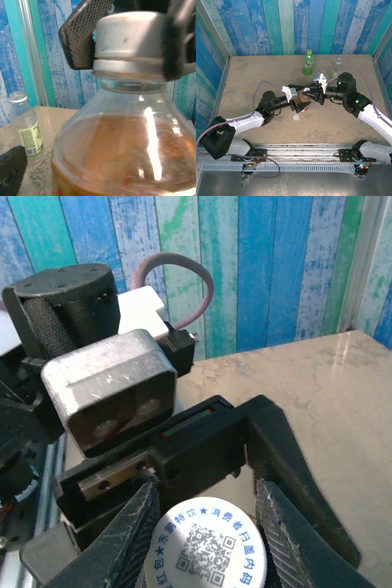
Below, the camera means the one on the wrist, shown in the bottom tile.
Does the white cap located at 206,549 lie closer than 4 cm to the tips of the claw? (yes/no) yes
